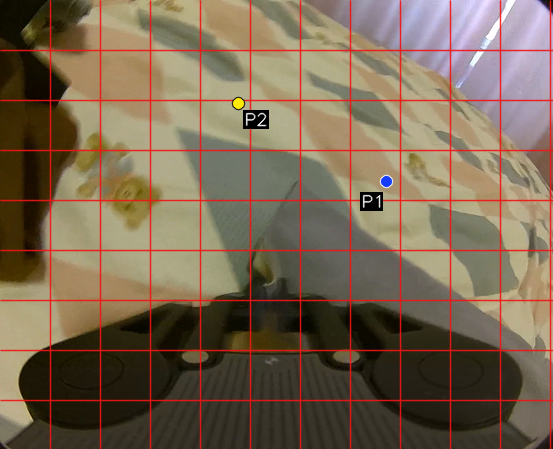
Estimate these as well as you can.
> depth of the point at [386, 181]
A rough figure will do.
9 in.
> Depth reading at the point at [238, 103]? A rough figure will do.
8 in.
